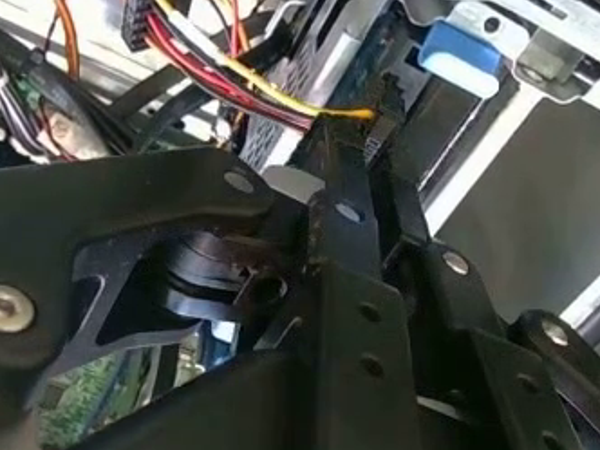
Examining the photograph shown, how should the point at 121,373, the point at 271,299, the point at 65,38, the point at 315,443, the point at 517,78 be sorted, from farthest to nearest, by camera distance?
the point at 121,373 → the point at 65,38 → the point at 517,78 → the point at 271,299 → the point at 315,443

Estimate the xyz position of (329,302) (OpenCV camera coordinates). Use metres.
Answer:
(0.004, 0.010, 0.089)

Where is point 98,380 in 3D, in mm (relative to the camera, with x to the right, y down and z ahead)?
(-113, 87, 406)

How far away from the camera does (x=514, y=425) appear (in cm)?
8.4

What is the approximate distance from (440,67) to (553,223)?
102 mm

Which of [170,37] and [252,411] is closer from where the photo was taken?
[252,411]

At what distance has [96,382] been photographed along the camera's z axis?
40.7cm

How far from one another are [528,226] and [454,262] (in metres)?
0.126

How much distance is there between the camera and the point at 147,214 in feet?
0.311

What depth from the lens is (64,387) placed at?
1.344 ft

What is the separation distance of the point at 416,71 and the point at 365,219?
1.81 inches

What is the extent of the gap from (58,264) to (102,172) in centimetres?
2.1

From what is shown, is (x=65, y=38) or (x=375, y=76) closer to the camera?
(x=375, y=76)

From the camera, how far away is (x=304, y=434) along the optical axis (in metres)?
0.072

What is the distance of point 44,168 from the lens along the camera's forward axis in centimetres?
9.2

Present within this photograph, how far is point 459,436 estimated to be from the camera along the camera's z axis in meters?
0.088

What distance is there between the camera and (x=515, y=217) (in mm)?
251

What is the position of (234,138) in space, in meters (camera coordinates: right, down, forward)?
(-0.022, -0.029, 0.239)

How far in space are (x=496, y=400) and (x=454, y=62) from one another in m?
0.076

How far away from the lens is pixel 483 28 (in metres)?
0.141

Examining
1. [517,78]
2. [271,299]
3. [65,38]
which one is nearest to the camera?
[271,299]

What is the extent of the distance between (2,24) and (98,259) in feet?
0.815

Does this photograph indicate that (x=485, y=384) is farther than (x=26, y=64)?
No
